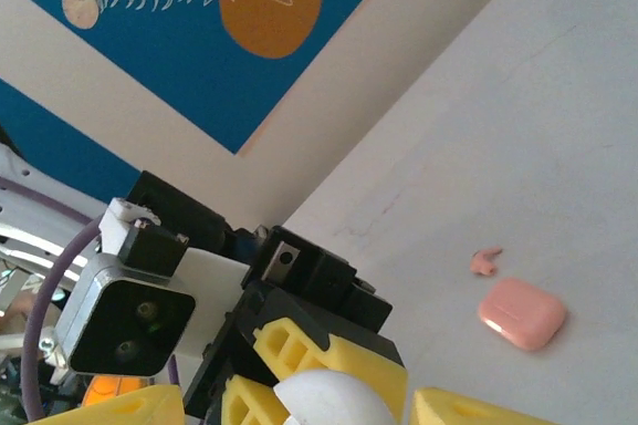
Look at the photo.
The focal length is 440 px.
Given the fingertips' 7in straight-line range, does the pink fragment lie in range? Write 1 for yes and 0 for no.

0

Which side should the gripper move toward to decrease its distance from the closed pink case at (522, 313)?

right

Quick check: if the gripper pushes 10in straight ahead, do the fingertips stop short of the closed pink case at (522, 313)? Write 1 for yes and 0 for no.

0

